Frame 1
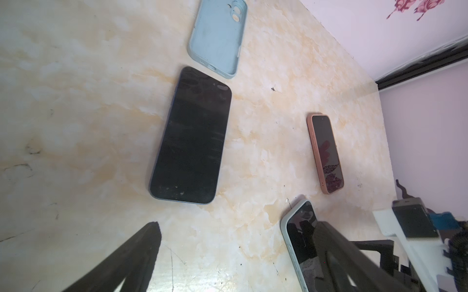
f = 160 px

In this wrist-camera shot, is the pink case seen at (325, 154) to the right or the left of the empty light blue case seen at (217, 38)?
right
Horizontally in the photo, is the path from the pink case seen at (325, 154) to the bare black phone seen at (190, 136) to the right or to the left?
left
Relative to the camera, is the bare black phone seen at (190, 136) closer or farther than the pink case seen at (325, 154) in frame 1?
closer
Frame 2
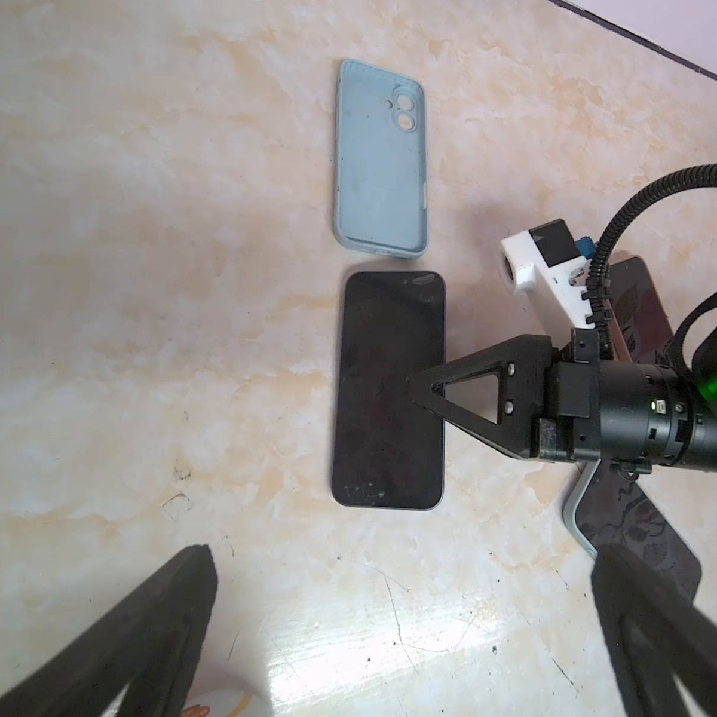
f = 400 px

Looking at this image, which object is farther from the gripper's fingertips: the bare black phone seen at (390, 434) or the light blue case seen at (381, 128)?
the light blue case
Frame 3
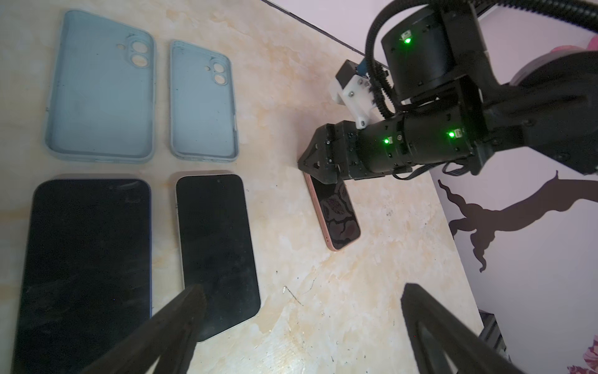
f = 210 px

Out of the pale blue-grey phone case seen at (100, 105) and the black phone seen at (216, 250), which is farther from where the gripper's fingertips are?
the pale blue-grey phone case
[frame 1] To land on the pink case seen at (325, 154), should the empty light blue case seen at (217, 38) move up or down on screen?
down
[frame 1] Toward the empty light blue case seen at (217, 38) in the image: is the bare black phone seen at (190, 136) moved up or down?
up
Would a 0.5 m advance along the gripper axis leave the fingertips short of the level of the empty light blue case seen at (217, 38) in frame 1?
no
